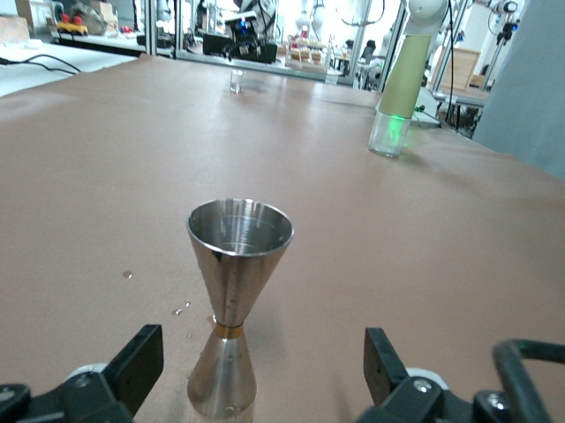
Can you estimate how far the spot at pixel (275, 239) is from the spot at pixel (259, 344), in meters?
0.112 meters.
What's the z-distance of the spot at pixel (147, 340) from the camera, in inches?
5.4 inches.
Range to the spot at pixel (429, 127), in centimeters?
111.6 centimeters.
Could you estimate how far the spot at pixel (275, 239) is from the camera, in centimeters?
16.4 centimeters.
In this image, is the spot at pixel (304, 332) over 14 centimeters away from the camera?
Yes.
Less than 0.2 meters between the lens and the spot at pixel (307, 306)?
No.
